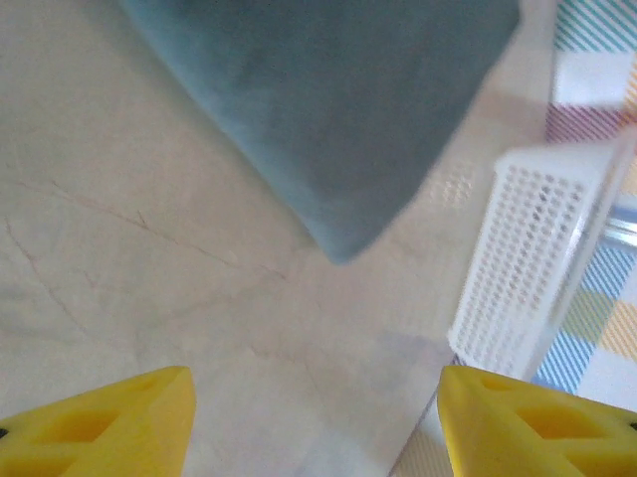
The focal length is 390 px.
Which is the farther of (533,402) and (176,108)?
(176,108)

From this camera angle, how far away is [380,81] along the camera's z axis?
176 mm

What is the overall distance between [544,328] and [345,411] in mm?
233

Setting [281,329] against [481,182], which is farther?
[481,182]

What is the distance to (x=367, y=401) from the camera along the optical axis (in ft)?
1.314

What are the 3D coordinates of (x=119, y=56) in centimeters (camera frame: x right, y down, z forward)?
(-6.3, -6.1, 12.7)

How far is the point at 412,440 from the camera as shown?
2.168 feet

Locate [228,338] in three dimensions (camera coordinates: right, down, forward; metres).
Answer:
(-0.046, 0.054, 0.212)

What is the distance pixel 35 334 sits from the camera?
138 millimetres

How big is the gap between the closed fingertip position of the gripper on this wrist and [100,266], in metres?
0.101

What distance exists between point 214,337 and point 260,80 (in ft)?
0.429

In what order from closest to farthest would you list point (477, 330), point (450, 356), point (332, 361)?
point (332, 361), point (477, 330), point (450, 356)

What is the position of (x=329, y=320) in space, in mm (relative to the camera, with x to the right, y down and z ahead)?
(13, 59, 287)

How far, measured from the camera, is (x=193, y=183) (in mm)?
164

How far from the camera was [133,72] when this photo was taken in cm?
13.2

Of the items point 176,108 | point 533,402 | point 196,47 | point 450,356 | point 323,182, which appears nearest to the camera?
point 533,402

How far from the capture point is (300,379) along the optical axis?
284 mm

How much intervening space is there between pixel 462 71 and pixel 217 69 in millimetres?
151

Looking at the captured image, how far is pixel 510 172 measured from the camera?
43.0 cm

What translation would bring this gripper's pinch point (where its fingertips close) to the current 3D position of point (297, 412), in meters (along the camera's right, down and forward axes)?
(-0.013, 0.098, 0.206)

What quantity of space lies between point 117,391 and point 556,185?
42.8 cm

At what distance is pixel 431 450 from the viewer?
2.104 feet

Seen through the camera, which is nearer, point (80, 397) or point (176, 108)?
point (80, 397)

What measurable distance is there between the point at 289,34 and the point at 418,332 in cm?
37.3

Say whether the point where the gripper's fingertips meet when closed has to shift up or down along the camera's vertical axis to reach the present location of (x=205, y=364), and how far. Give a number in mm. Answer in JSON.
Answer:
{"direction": "down", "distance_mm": 31}

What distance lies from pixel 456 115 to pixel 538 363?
34.2 cm

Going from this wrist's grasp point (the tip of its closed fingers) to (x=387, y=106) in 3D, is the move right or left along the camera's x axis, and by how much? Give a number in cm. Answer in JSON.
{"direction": "right", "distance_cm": 3.5}
